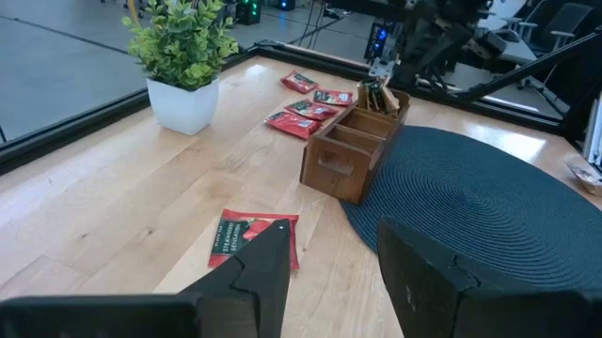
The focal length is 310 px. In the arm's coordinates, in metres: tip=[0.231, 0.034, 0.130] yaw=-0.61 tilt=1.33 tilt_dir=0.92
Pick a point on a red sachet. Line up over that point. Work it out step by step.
Red sachet: pixel (241, 225)
Spot straight below the gripper: below the image
Offset right in the image ≈ -0.046 m
Offset up in the image ≈ 0.134 m
Image right, in the arm's axes = (cos(yaw), sin(yaw)) = (cos(-0.61), sin(-0.61)) = (0.820, -0.573)
Image up, in the arm's axes = (-sin(yaw), cos(yaw)) = (0.573, 0.820)
Move = offset right * image right + offset up * image up = -0.046 * (0.820, -0.573) + 0.134 * (0.573, 0.820) = (0.039, 0.136) m
New position = tip + move = (0.231, 0.034) + (0.039, 0.136) = (0.270, 0.170) m
Distance to move = sqrt(0.039^2 + 0.136^2) = 0.141 m
Lined up already (within 0.02 m)? 0.141 >= 0.02, so no
